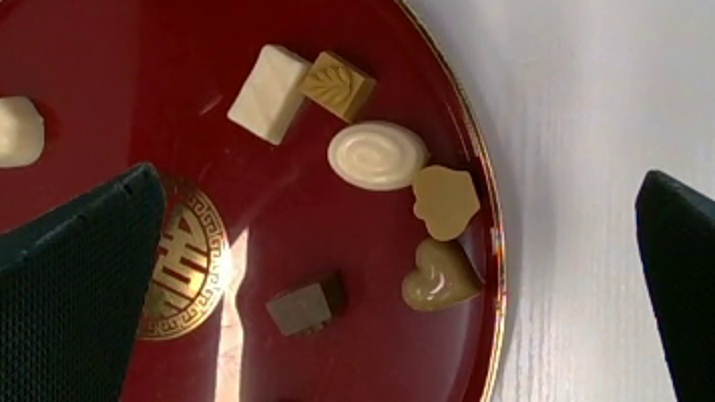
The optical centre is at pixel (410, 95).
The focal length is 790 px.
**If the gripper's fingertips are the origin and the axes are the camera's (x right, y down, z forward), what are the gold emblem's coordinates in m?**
(-0.090, 0.062, 0.176)

